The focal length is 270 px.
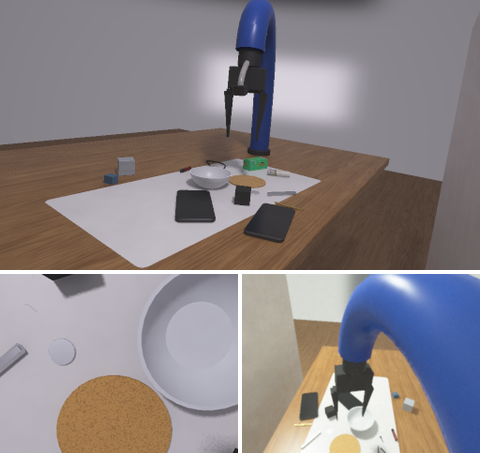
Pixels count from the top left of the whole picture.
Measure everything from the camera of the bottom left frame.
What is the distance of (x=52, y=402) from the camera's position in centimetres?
24.1

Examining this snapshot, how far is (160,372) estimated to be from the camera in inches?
8.50

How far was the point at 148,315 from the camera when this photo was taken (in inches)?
7.89

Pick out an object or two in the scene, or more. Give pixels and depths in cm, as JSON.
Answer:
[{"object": "coin", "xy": [61, 351], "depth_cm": 23.2}, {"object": "coaster", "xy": [114, 430], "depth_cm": 24.0}]

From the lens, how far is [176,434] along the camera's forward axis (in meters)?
0.244

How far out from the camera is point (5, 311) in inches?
9.02

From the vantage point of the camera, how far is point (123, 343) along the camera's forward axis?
232 millimetres

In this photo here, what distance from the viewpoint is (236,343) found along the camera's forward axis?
225 millimetres
